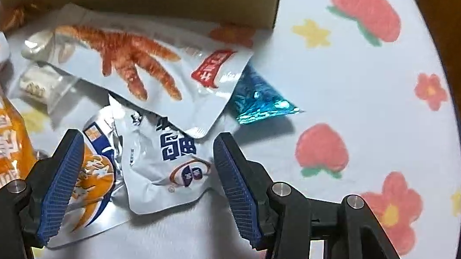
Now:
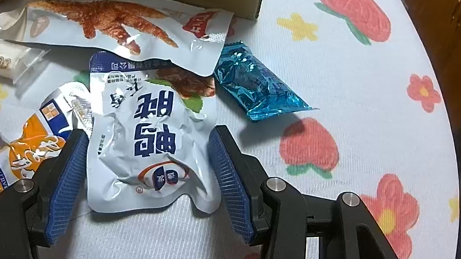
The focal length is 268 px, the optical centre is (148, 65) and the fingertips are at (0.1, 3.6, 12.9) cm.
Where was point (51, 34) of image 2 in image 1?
[76, 63]
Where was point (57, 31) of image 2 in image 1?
[81, 60]
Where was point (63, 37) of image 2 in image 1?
[85, 68]
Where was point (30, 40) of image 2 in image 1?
[58, 66]
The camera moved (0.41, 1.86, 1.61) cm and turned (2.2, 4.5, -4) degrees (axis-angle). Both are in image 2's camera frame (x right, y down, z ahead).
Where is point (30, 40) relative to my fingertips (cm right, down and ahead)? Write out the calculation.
Match in image 1: (58, 66)
Lens distortion: small
Without the rotation = (58, 66) rotated by (-2.2, -4.5, 4) degrees = (34, 69)
Disparity in y = 69 − 40 = 29 px
Pixels from centre = 69 − 65 = 4 px
Depth = (focal length × move down − pixels from centre × move ahead) ÷ disparity = (268 × 1.86 − 4 × 1.61) ÷ 29 = (498.48 − 6.44) ÷ 29 = 492.04 ÷ 29 = 17.0 cm
Right of the camera ≈ -8.1 cm
Down from the camera ≈ -1.7 cm
From the fingertips = (right, down, depth) − fingertips = (-8.1, -1.7, 17.0) − (0.1, 3.6, 12.9) = (-8.2, -5.3, 4.1) cm
Would closing now pinch that exact spot? no
